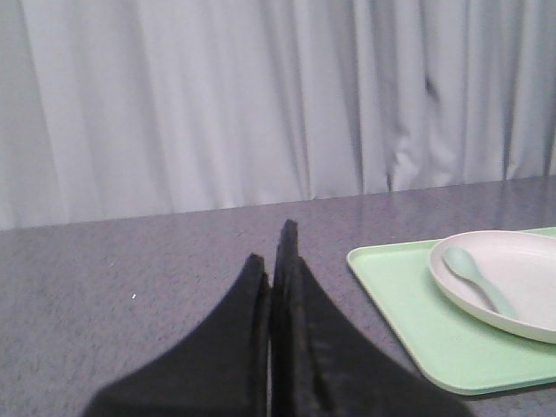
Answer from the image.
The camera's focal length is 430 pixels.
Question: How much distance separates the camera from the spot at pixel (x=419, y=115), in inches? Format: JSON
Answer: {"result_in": 32.8}

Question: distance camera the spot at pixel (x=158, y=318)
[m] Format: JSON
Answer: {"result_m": 0.495}

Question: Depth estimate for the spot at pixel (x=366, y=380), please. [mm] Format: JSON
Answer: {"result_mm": 63}

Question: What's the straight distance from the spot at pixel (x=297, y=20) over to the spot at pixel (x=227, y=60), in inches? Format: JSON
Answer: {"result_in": 5.3}

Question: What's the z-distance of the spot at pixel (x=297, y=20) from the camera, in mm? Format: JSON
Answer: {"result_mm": 726}

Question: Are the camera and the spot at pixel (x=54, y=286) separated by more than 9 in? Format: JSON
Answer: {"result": true}

